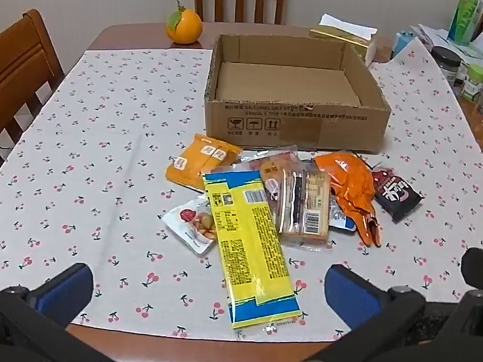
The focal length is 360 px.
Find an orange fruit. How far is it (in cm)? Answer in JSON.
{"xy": [183, 24], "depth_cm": 70.2}
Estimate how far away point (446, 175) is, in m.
0.45
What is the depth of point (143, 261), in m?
0.37
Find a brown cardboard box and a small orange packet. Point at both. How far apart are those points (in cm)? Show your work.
Brown cardboard box: at (291, 108), depth ≈ 43.7 cm
Small orange packet: at (207, 154), depth ≈ 44.2 cm
Gap across the image ≈ 12.2 cm
Depth gap = 44.2 - 43.7 = 0.5 cm
Distance = √(gap across the image² + depth gap²) = √(12.2² + 0.5²) = 12.2 cm
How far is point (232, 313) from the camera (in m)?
0.31
